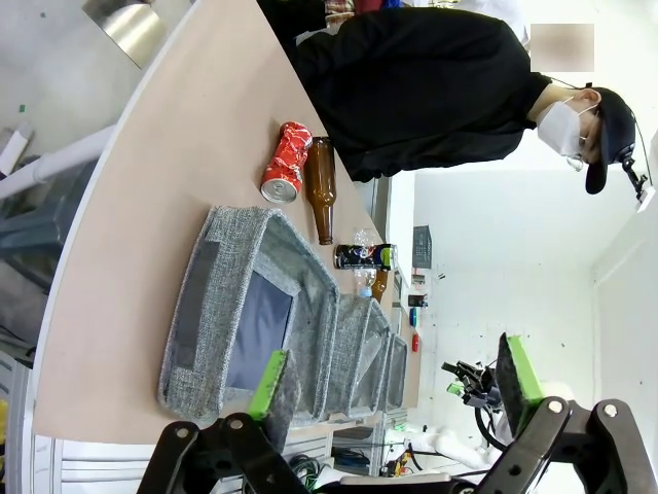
how far the spot at x=576, y=389 from the black-and-blue can at x=362, y=256
About 134.9 inches apart.
how far the spot at x=318, y=247 from the crushed red-and-white can at x=287, y=162
About 9.0 inches apart.
how far the brown bottle at x=320, y=188 from the spot at x=423, y=148
About 14.2 inches apart.
how far the spot at x=364, y=217 from the spot at x=403, y=58
About 17.7 inches apart.
